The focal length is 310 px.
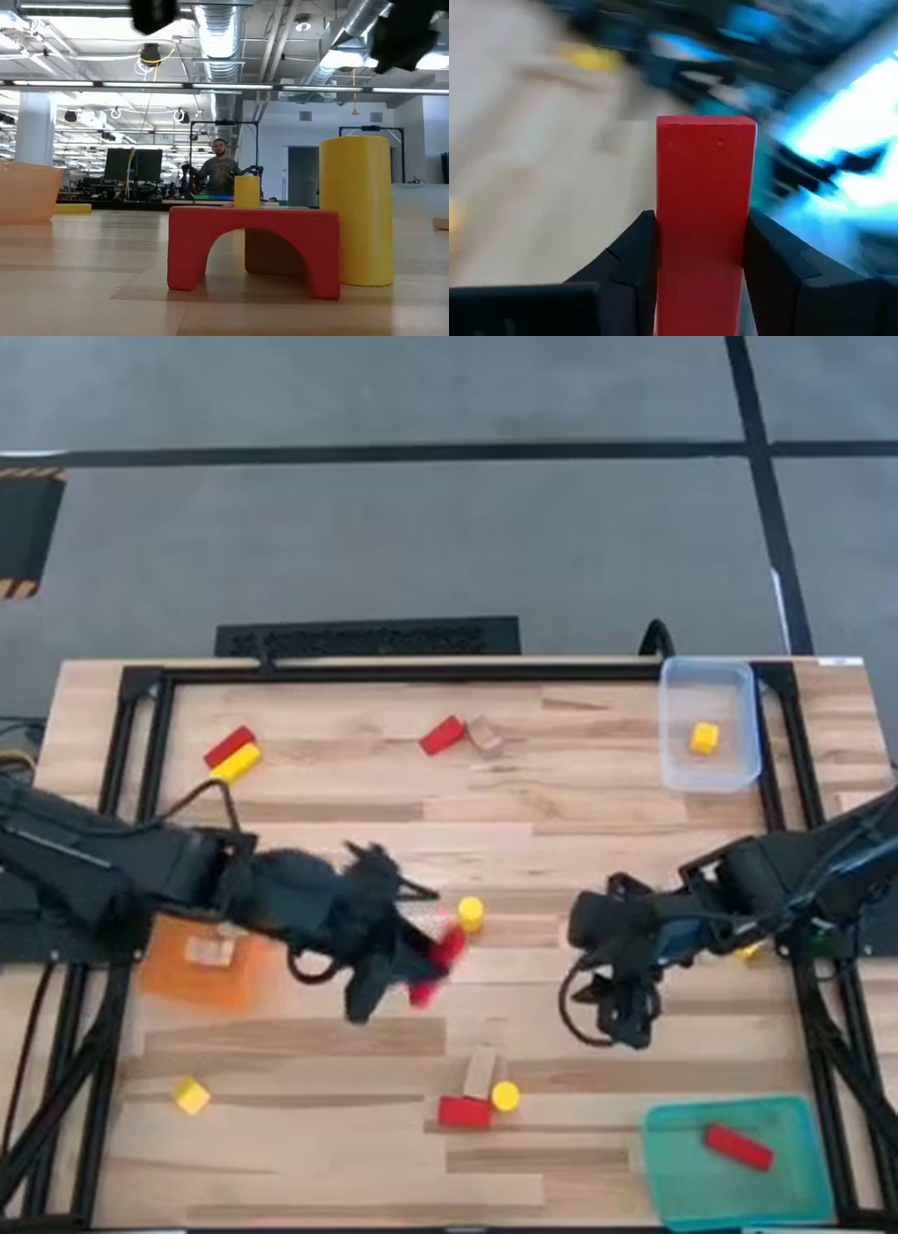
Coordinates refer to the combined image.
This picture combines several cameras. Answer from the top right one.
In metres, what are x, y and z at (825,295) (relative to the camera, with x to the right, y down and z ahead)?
(0.027, 0.023, 0.055)

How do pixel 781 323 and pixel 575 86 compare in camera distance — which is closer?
pixel 781 323

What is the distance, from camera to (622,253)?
72mm

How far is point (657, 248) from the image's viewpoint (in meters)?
0.096

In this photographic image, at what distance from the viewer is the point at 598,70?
20.02 inches

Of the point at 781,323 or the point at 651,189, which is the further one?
the point at 651,189

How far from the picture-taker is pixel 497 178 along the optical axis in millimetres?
321

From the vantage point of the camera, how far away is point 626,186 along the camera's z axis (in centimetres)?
41.9

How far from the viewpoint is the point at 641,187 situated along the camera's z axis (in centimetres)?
43.5

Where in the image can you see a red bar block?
(706, 178)

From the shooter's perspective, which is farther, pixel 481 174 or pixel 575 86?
pixel 575 86

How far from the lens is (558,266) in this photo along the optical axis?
1.022ft

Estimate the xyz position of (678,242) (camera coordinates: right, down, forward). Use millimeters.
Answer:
(1, 23, 97)

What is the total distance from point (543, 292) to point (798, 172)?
75.7 centimetres

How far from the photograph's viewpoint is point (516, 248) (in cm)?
29.7

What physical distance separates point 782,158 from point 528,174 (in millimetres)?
565

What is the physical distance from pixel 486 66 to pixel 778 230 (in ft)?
1.397

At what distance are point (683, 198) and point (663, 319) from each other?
4.6cm
